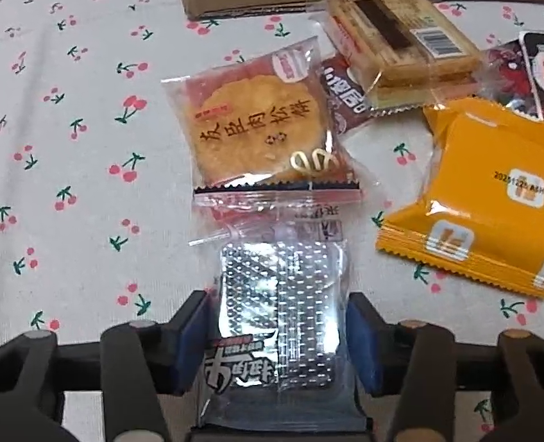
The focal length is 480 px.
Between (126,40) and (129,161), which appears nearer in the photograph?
(129,161)

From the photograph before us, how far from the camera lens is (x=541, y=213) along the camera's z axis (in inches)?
6.23

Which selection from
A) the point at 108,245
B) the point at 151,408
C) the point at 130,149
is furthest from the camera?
the point at 130,149

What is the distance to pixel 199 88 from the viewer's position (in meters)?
0.199

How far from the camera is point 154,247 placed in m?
0.187

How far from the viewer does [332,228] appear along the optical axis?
0.496 ft

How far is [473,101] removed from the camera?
0.196m

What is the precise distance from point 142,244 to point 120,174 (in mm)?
37

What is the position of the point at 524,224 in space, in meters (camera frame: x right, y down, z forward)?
(0.091, 0.003, 0.156)

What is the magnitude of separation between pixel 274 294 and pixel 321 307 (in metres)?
0.015

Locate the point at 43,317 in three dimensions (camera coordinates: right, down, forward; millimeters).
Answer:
(-91, 40, 173)

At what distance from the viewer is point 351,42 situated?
0.207 meters

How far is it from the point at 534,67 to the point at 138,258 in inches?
8.23

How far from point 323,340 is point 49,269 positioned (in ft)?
0.384

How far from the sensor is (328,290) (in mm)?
142

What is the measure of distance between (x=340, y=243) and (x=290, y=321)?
2.9 cm

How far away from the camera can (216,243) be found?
0.499 ft

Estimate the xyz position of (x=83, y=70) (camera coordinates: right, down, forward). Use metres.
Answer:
(-0.103, -0.080, 0.236)

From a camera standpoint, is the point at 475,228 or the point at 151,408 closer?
the point at 151,408

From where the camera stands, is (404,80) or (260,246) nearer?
(260,246)

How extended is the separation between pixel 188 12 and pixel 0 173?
5.23 inches

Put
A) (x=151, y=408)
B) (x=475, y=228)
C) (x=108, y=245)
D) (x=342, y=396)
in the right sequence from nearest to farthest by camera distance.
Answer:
(x=151, y=408), (x=342, y=396), (x=475, y=228), (x=108, y=245)

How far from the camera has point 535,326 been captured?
0.166m
